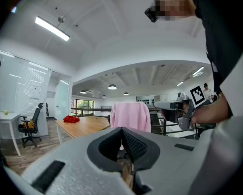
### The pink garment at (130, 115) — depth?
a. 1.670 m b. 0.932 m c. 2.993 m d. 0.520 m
d. 0.520 m

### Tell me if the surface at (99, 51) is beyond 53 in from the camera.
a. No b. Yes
b. Yes

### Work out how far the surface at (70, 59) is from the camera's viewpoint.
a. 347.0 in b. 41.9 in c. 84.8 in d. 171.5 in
c. 84.8 in

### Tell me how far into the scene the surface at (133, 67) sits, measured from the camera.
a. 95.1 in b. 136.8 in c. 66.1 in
c. 66.1 in

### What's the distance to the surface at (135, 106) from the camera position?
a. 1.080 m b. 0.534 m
b. 0.534 m

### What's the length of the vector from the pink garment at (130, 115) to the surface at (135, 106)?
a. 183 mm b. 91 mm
b. 91 mm

